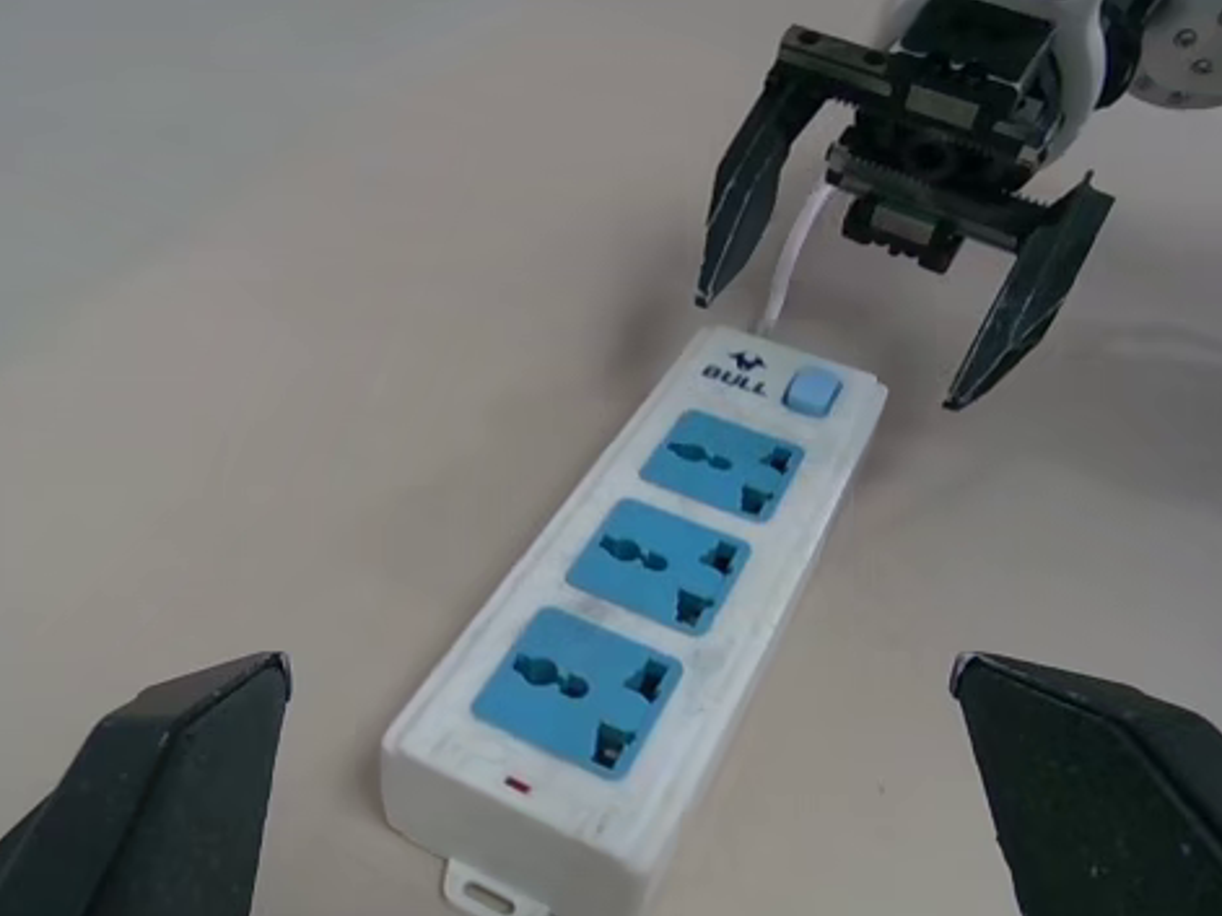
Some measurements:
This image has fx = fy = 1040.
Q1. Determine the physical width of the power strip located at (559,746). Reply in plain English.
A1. Maybe 58 millimeters.

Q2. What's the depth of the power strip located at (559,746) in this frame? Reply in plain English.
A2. That's 197 millimeters.

